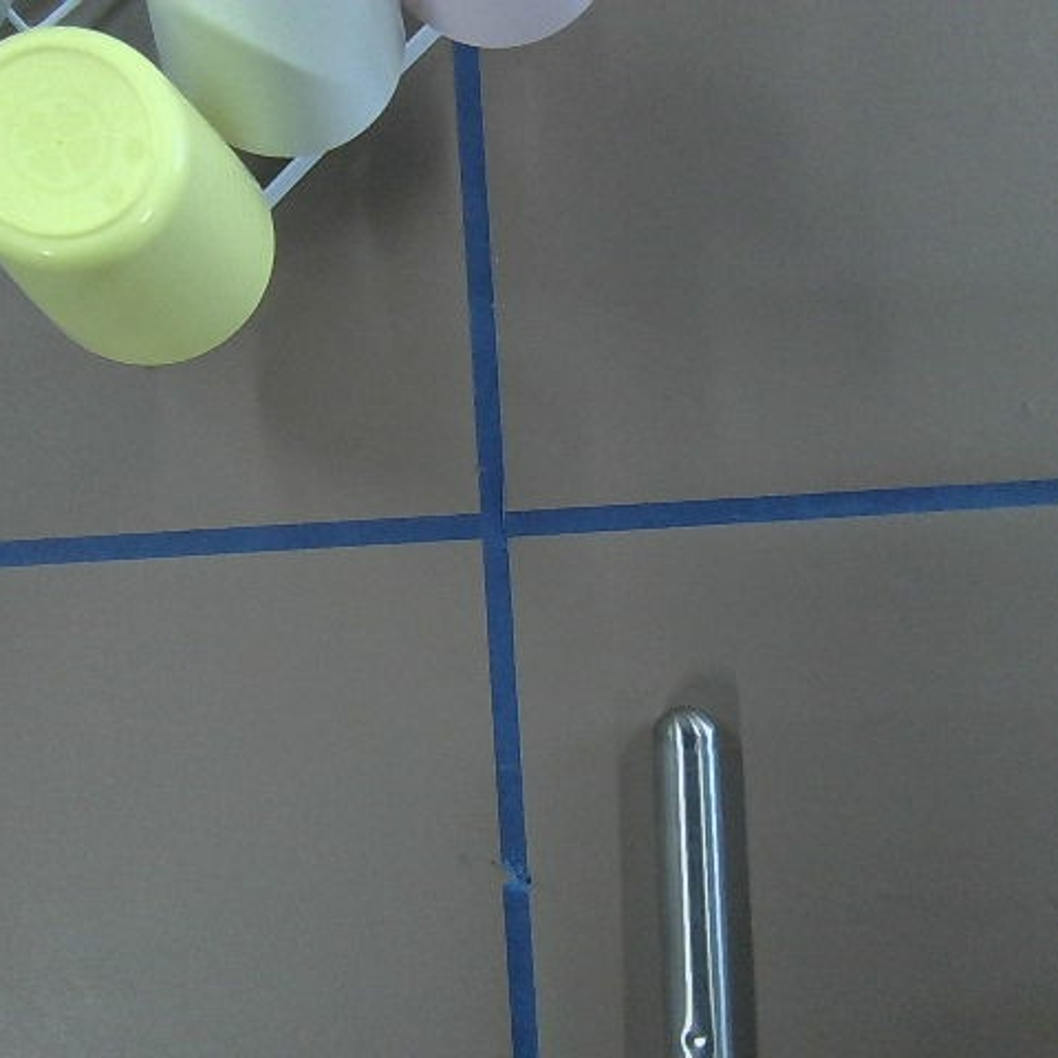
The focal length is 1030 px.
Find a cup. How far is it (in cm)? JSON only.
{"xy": [89, 177], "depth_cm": 23.4}
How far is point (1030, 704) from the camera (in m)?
0.39
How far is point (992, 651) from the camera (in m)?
0.39
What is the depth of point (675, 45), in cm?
38.8
